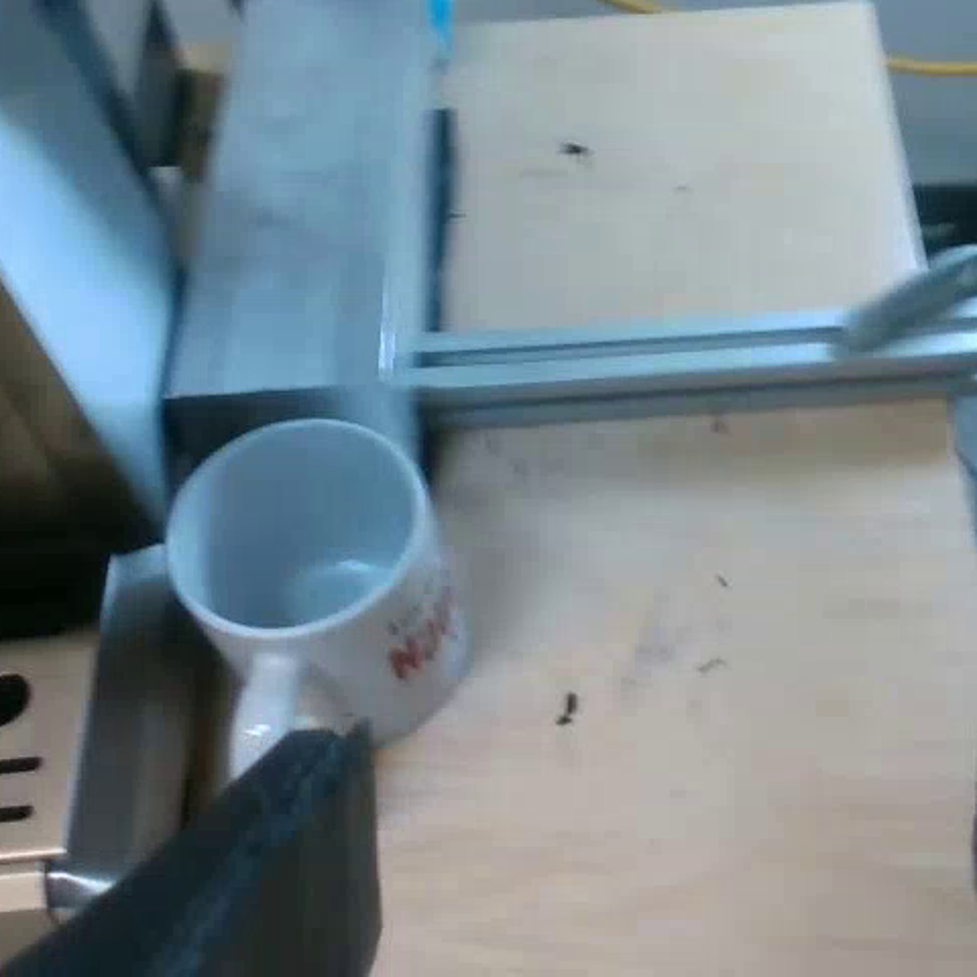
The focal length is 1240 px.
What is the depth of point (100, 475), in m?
0.41
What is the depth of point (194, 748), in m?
0.46
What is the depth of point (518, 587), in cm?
48.8
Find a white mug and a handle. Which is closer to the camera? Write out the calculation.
White mug: pixel (306, 550), depth ~ 44.9 cm
Handle: pixel (288, 697), depth ~ 38.0 cm
Compare the depths: 38.0 < 44.9
Closer: handle
